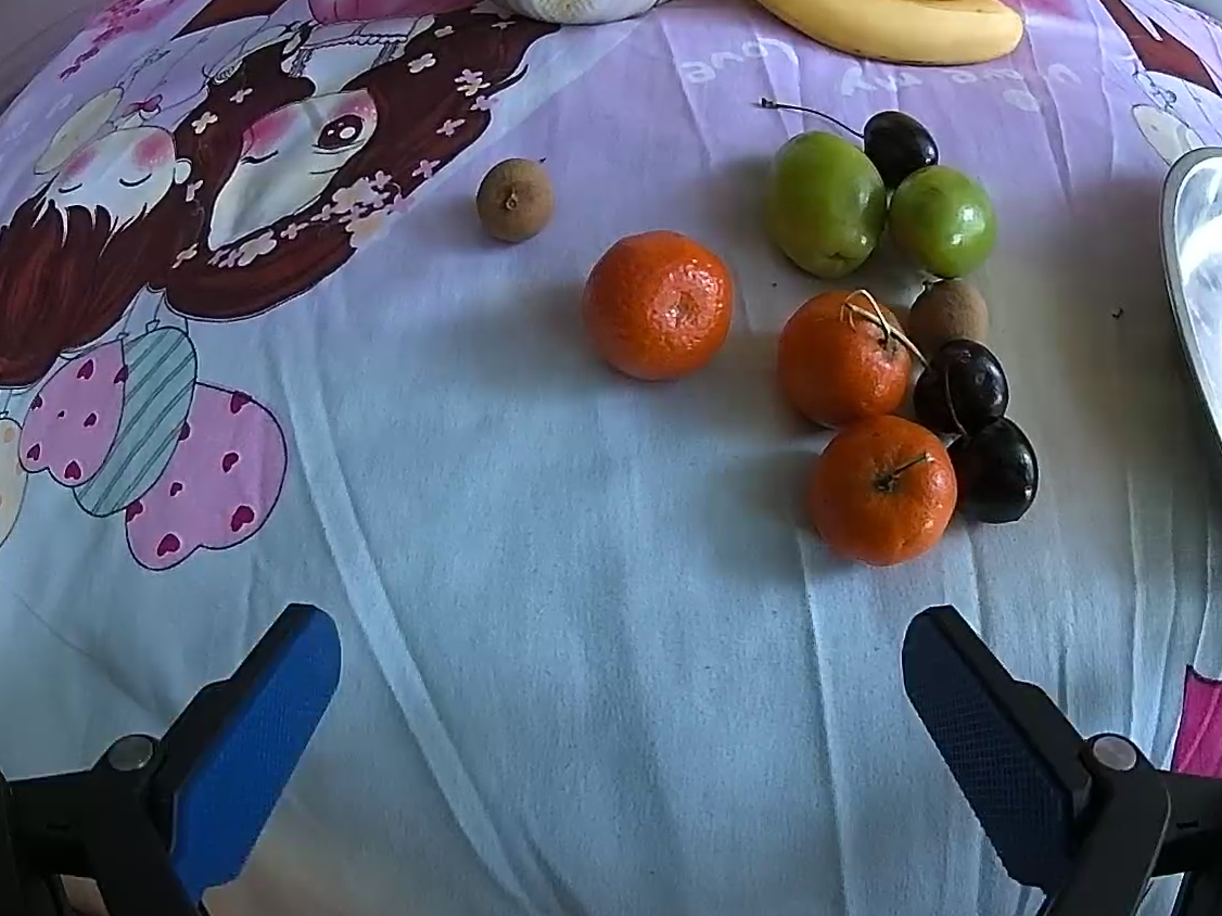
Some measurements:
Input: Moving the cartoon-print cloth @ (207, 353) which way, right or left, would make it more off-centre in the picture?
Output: left
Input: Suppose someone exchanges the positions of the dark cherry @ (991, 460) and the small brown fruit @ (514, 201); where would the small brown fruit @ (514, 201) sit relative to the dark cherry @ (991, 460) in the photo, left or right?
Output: right
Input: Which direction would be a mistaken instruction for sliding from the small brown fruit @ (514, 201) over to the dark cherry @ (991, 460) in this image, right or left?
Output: left
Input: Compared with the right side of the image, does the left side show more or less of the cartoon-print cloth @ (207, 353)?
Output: more
